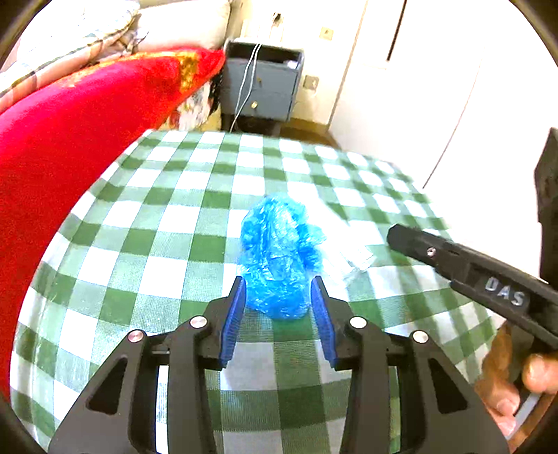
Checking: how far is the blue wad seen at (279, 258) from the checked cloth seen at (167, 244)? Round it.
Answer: around 0.09m
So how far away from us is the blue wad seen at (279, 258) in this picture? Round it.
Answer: around 0.12m
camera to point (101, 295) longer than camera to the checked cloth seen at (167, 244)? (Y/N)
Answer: N
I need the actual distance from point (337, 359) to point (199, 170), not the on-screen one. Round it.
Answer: around 0.23m
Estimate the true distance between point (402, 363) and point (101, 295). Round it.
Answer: around 0.18m
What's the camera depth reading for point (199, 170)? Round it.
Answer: around 0.23m
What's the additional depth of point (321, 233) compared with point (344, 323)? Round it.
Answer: around 0.07m
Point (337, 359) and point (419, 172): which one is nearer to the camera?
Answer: point (337, 359)
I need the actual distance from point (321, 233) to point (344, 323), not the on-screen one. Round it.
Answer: around 0.08m
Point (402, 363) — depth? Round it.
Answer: around 0.06m
